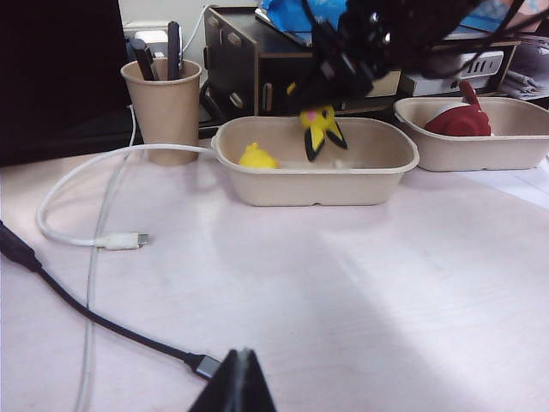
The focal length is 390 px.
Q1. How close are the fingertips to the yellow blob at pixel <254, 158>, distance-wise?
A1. Around 26.7 cm

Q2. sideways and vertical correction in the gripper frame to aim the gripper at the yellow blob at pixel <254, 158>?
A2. 1.8 cm left, 5.1 cm down

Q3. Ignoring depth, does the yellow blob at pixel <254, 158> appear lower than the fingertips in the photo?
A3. No

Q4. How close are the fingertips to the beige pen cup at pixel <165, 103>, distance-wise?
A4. Around 31.1 cm

